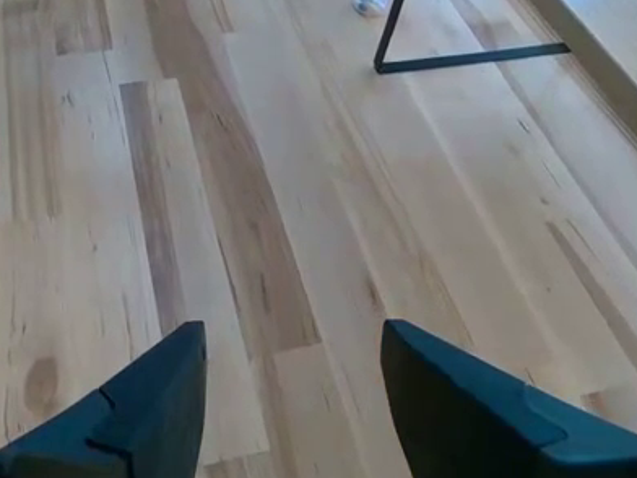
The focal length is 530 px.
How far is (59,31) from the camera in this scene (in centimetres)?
40.7

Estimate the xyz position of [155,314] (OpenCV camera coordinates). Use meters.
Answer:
(-0.094, 0.044, 0.293)

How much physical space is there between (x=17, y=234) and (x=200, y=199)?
4.59 inches

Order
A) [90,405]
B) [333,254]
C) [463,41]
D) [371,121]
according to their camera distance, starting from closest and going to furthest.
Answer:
[90,405] → [333,254] → [371,121] → [463,41]

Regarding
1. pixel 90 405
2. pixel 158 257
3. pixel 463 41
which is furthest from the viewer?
pixel 463 41

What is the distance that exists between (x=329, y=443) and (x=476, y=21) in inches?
16.06

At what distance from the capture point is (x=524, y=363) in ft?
1.043

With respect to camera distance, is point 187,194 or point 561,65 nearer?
point 187,194

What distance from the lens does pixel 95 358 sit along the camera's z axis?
27.2 centimetres

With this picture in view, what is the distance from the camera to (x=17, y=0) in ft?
1.368

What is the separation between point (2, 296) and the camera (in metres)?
0.280

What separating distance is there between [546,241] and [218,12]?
0.321 m

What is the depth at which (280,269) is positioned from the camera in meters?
0.325

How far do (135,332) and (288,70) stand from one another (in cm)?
24.7

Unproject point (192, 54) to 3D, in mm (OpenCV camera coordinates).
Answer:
(-102, -149, 418)

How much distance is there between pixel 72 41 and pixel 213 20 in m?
0.119

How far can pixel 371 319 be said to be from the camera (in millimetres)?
318

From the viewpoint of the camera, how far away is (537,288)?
1.152 ft

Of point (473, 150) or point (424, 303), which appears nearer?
point (424, 303)

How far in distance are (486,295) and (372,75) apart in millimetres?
204

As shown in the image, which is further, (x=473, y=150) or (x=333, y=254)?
(x=473, y=150)

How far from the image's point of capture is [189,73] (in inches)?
15.93

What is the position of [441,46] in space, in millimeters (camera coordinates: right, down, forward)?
(104, -167, 477)
